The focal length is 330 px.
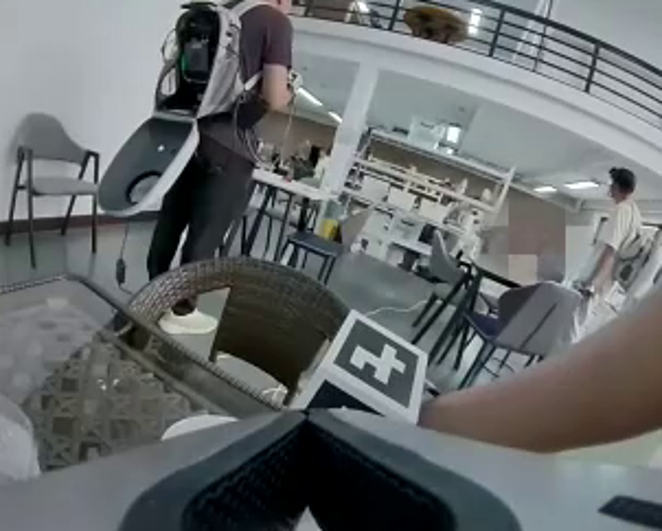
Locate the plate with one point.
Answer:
(196,426)

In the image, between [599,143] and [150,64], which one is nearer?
[150,64]

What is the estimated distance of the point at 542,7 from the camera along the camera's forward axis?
4044mm

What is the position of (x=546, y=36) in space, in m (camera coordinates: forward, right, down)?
(3.152, 2.671, -2.715)

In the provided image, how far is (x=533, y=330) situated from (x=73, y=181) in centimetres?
261.4

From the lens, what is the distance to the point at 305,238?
228.2 cm

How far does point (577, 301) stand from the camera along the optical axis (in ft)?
4.725

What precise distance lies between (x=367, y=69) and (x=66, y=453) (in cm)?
433.0

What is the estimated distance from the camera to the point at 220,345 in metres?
0.824

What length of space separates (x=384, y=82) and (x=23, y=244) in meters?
4.399

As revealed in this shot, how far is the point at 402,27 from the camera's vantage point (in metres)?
3.895

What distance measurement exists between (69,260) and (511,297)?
7.877ft

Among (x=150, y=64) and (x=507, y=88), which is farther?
(x=507, y=88)

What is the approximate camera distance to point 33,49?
117.6 cm

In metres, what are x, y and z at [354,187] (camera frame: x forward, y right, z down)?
(4.188, 0.304, -1.001)

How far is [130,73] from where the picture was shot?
1865 millimetres

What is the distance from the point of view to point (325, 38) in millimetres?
3691

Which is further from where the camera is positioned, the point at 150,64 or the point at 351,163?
the point at 351,163
